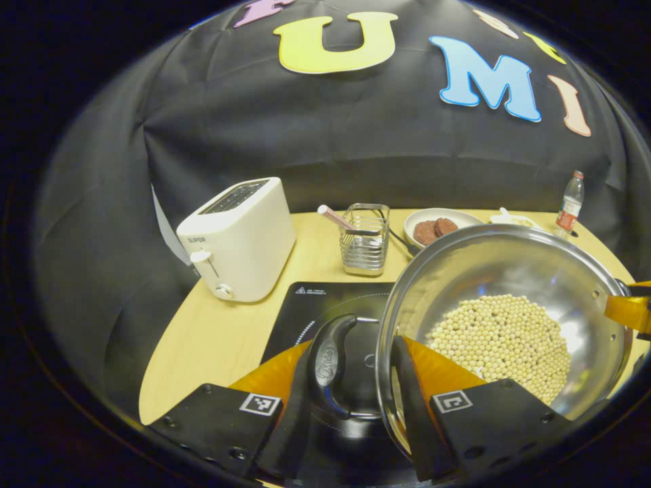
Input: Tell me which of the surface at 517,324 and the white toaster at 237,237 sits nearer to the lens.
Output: the surface at 517,324
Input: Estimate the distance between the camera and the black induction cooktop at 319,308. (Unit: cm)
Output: ~27.6cm
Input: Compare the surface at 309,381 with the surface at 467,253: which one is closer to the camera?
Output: the surface at 309,381
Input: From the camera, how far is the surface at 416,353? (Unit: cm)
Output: ~10.7cm
